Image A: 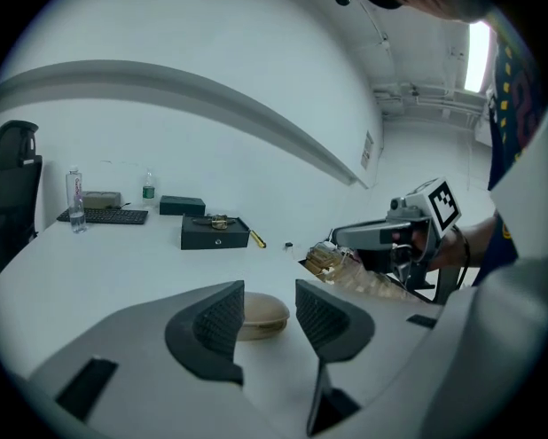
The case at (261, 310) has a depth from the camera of 0.215 m.
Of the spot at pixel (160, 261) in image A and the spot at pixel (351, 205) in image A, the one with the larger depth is the spot at pixel (351, 205) in image A.
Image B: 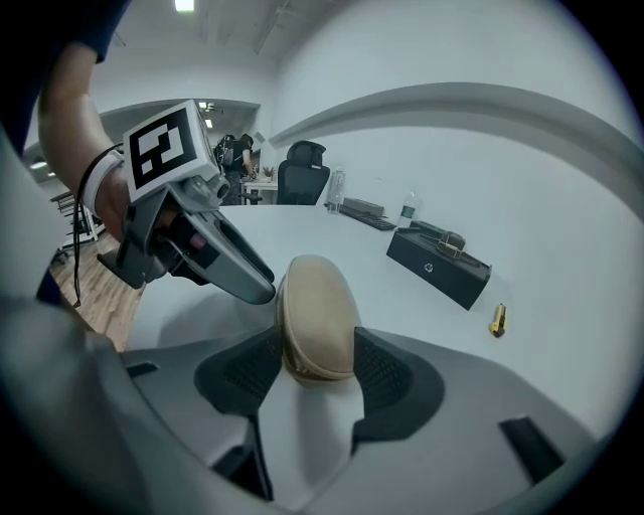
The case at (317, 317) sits 0.108 m from the camera.
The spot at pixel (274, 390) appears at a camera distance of 0.108 m.
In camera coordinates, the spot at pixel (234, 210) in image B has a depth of 0.589 m.
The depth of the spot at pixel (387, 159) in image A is 2.097 m.
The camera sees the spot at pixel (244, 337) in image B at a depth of 0.069 m.
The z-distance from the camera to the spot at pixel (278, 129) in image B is 1.790 m.
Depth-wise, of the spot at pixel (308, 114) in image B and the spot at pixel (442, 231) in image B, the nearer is the spot at pixel (442, 231) in image B.
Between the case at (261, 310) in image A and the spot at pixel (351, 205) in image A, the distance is 2.515 m.
